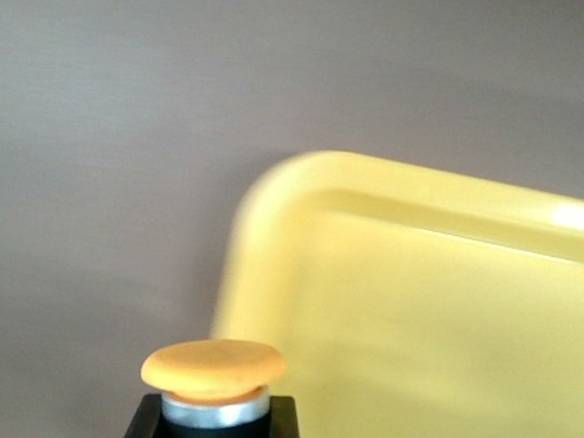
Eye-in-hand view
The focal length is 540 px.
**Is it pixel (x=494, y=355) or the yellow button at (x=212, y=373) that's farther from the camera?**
Pixel (x=494, y=355).

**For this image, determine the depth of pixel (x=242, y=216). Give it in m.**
Approximately 0.241 meters.

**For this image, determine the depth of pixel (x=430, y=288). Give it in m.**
Approximately 0.241 meters.

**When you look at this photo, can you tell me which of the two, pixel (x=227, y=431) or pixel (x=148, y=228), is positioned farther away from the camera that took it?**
Pixel (x=148, y=228).

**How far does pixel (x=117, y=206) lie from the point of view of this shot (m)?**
Approximately 0.241 meters.

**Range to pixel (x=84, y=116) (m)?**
Approximately 0.239 meters.

